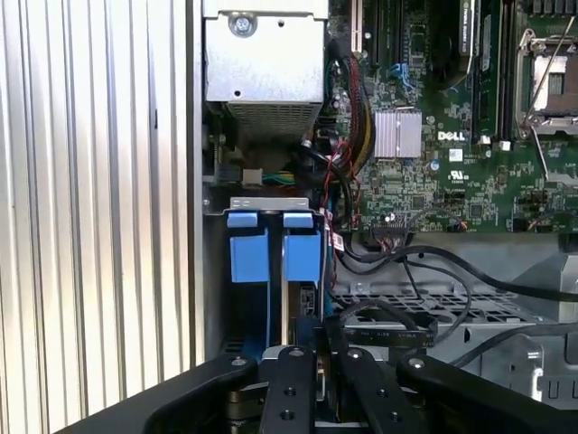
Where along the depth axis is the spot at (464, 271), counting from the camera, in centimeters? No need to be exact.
36
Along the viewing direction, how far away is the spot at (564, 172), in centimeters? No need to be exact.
35
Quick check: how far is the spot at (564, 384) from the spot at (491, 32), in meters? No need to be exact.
0.30
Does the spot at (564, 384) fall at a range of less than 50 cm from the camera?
yes
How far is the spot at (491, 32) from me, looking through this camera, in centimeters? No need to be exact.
32
